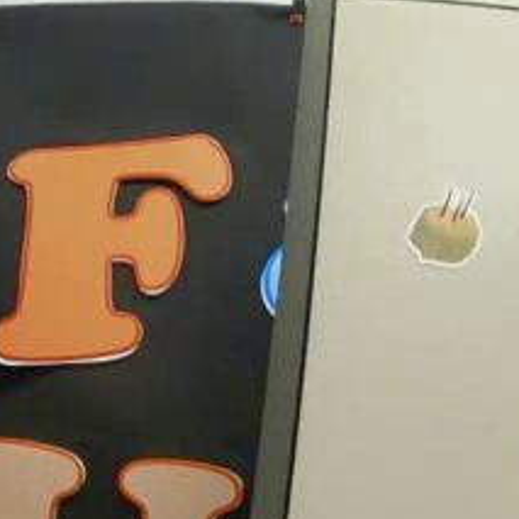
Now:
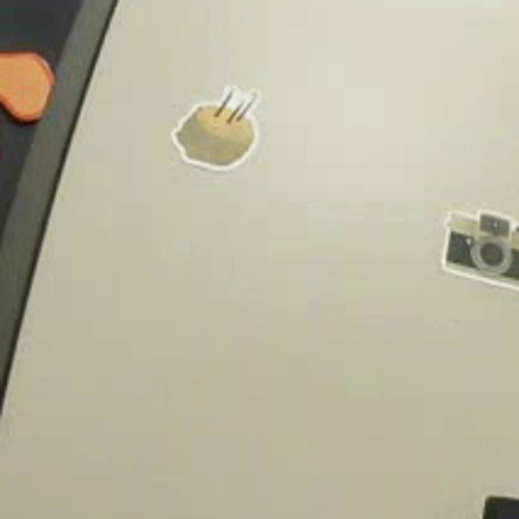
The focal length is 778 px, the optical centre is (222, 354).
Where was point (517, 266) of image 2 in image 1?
out of view
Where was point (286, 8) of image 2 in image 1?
[477, 97]
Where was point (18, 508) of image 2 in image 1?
out of view
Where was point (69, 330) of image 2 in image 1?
[344, 422]
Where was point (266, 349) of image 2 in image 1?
[517, 423]
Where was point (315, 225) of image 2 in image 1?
out of view
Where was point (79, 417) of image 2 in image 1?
[362, 499]
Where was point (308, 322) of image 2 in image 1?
out of view
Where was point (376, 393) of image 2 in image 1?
out of view
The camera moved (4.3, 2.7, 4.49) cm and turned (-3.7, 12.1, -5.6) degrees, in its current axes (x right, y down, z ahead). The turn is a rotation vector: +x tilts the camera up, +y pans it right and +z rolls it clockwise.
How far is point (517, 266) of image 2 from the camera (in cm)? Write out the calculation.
In image 1: out of view, so can't triangulate
Depth ≈ 36.6 cm
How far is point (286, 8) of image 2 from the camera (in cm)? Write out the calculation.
In image 1: (477, 97)
Lens distortion: too large to triangulate
Depth ≈ 38.8 cm
